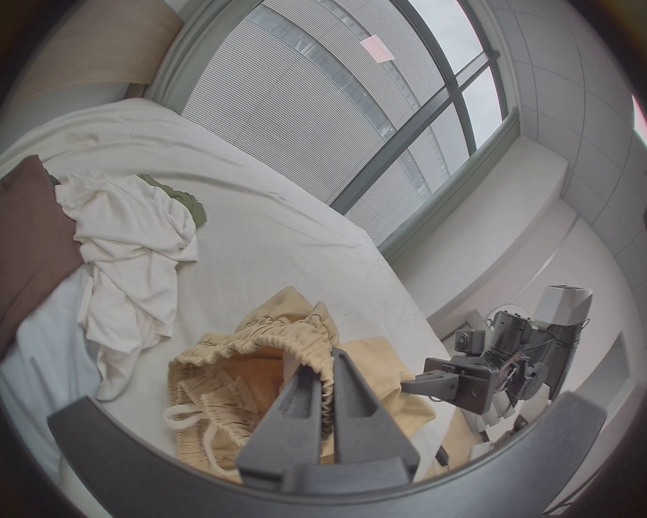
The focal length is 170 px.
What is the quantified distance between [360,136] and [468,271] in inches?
66.20

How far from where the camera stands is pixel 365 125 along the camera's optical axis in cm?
110.9

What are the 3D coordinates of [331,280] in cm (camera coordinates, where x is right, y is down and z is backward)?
(2.0, 6.2, -50.8)

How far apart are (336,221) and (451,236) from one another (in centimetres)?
149.2

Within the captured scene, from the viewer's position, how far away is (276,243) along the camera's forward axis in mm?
443

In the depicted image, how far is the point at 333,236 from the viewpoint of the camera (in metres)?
0.797

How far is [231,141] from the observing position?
0.890 metres

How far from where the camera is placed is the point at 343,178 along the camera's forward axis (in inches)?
54.35

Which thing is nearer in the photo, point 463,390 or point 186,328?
point 463,390

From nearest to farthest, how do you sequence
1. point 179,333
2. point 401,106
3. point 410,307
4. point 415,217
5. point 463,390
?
point 463,390
point 179,333
point 410,307
point 401,106
point 415,217

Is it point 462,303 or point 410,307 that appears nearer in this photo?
point 410,307

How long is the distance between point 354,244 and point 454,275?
1.385m

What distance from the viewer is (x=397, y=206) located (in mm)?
1617

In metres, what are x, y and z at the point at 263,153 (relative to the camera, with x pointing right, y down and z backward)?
(-0.408, -0.703, -1.027)

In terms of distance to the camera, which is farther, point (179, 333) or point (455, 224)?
point (455, 224)

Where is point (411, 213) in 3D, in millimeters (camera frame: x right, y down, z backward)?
(947, -490, -1734)

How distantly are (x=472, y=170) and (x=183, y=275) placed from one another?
7.666 feet

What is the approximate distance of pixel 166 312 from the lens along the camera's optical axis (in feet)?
0.492

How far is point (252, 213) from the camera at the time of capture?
45.6 centimetres

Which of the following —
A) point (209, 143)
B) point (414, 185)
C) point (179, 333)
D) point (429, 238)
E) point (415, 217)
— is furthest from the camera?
point (429, 238)

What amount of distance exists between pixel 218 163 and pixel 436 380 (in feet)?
2.520

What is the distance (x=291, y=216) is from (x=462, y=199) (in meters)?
2.062

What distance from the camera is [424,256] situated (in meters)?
1.865
